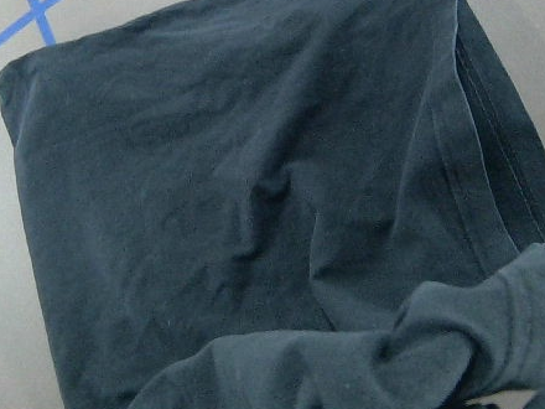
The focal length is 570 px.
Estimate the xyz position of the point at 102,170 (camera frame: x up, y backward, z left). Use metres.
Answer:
(0.025, -0.422, 0.125)

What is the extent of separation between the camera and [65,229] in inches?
16.65

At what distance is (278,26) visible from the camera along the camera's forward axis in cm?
38.8

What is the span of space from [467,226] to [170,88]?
0.23 m

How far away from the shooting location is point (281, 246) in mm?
372

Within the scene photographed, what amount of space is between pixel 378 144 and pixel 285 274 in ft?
0.33

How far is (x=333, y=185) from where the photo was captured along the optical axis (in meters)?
0.36

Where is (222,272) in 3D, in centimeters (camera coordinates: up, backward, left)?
(-4.5, -38.3, 3.3)

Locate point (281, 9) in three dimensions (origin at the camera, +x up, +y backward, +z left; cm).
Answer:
(13.5, -38.8, -0.6)

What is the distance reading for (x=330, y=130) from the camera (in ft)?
1.21

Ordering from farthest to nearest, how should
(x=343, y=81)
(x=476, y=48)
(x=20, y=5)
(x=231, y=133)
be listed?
(x=20, y=5) > (x=231, y=133) > (x=343, y=81) > (x=476, y=48)

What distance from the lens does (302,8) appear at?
15.04 inches

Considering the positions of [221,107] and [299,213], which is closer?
[299,213]

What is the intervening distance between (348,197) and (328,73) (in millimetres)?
84

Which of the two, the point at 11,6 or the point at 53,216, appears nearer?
the point at 53,216

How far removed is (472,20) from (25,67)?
337 mm

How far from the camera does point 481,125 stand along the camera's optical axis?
0.33 m

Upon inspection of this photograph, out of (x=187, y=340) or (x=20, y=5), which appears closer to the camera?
(x=187, y=340)

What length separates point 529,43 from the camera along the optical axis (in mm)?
339

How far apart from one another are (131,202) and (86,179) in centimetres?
4.3

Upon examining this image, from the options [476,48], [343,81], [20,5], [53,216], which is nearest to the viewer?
[476,48]

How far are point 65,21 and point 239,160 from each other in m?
0.20

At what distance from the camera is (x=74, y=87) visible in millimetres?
434
